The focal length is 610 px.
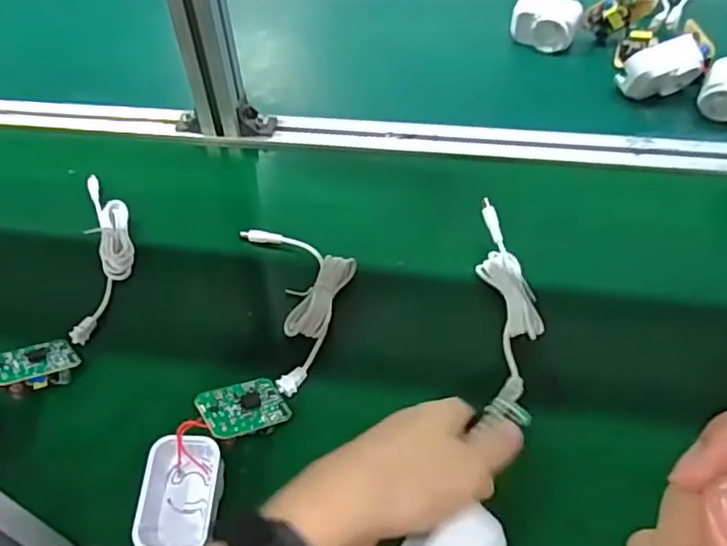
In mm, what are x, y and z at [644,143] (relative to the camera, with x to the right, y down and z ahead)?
(258, -119, 597)

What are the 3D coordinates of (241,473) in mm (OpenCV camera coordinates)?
(-82, 135, 402)

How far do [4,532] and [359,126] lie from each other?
473mm

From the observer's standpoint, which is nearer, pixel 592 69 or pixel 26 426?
pixel 26 426

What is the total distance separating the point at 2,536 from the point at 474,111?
592mm

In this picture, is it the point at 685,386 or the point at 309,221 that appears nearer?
the point at 685,386

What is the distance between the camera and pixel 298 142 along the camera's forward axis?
0.627 meters

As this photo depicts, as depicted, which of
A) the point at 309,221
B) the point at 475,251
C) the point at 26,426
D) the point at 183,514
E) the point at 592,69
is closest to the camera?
the point at 183,514

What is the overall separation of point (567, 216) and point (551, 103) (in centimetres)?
13.1

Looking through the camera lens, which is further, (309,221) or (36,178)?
(36,178)

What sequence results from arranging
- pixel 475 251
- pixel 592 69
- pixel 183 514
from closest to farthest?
pixel 183 514
pixel 475 251
pixel 592 69

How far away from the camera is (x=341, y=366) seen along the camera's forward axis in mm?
453

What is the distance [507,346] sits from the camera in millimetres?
447

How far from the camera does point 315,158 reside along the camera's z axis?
621 millimetres

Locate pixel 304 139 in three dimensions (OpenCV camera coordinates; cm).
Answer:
(-6.1, -13.5, 62.7)

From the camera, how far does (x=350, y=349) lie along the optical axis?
464 mm

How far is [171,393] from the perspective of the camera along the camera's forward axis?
439 millimetres

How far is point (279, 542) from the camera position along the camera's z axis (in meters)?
0.247

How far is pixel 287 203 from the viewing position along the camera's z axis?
0.590 meters

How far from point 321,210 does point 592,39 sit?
1.288 ft

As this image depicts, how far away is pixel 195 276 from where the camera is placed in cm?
48.8

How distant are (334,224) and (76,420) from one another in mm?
278

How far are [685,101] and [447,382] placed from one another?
41.4 centimetres
